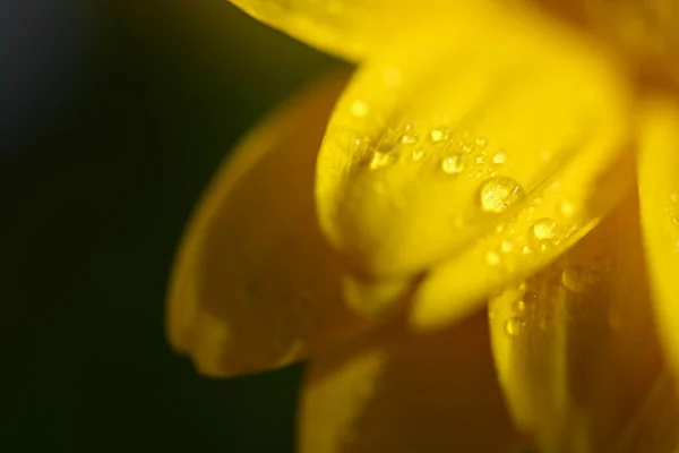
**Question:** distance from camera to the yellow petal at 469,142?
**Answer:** From where the picture was taken, the yellow petal at 469,142 is about 0.052 m away.

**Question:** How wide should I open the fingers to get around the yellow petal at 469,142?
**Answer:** The true width of the yellow petal at 469,142 is 0.009 m.

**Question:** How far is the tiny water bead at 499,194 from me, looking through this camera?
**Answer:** From the viewpoint of this photo, the tiny water bead at 499,194 is 0.051 m away.

